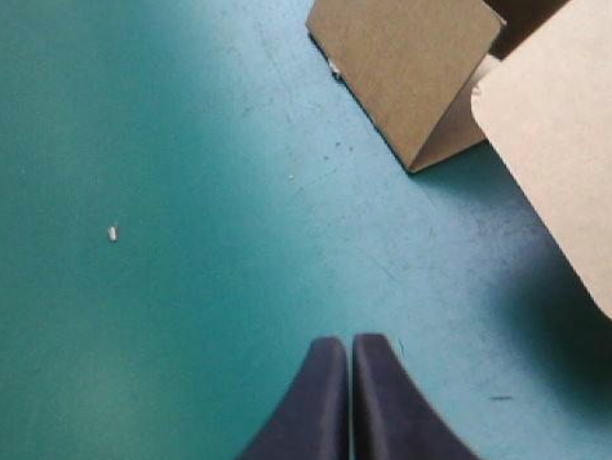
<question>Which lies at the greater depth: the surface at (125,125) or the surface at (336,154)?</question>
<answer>surface at (125,125)</answer>
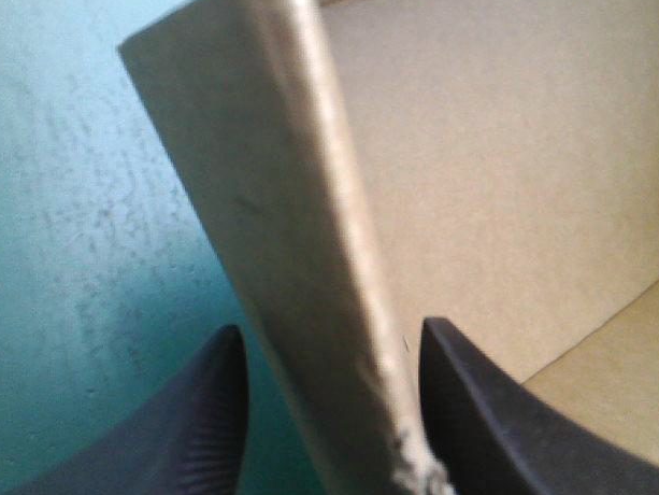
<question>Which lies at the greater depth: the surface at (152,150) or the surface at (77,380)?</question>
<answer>surface at (152,150)</answer>
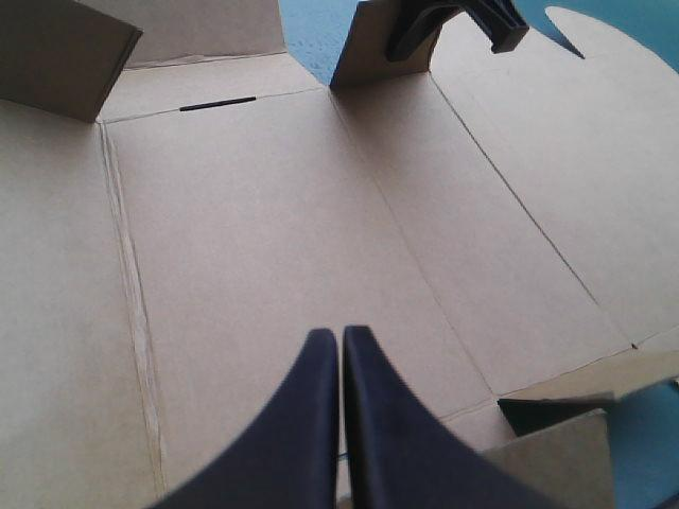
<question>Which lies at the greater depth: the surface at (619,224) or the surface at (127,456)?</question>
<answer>surface at (619,224)</answer>
